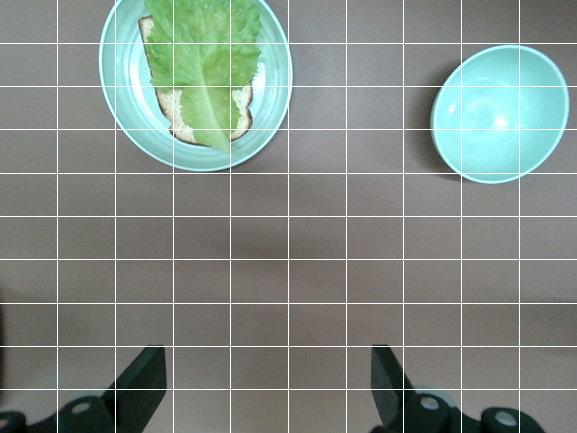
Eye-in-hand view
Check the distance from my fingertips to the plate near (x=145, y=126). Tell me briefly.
314 mm.
